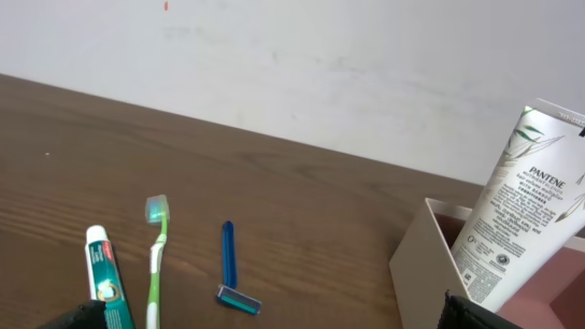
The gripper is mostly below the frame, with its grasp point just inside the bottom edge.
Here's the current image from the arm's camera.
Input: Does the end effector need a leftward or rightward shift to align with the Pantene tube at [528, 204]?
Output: right
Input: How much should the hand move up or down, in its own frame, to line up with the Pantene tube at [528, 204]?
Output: down 3.8cm
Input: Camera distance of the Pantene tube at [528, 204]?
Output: 23.4cm
